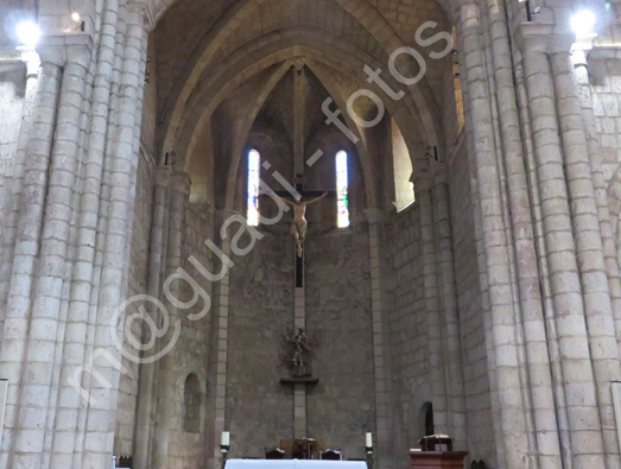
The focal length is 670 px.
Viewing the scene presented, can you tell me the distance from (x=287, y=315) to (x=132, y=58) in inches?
399

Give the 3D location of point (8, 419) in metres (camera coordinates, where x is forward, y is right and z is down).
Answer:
(7.95, -3.69, 2.27)

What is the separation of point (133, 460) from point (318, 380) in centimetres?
599

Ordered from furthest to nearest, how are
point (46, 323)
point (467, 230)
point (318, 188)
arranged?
point (318, 188) > point (467, 230) > point (46, 323)

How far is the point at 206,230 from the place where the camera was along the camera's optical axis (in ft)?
58.9

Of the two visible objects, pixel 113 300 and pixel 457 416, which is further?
pixel 457 416

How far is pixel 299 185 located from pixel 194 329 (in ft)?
18.1

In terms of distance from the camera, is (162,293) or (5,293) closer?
(5,293)

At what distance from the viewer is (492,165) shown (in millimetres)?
9710

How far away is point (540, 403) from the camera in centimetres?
860

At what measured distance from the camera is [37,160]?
8.98 meters

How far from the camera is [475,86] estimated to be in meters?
10.2

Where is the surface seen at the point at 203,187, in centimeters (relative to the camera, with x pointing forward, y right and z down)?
(1806, -292, -130)

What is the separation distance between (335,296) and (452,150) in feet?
19.4

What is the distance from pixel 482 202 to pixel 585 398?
9.45ft

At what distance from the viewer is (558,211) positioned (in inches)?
359

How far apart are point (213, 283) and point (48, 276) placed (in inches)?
364

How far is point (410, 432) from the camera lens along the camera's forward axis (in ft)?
51.5

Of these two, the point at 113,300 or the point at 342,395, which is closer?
the point at 113,300

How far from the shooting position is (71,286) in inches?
344

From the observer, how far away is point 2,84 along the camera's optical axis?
1073 centimetres

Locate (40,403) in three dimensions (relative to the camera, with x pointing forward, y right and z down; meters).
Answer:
(8.06, -3.33, 2.09)

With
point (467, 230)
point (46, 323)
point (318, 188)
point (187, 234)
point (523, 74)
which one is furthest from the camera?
point (318, 188)
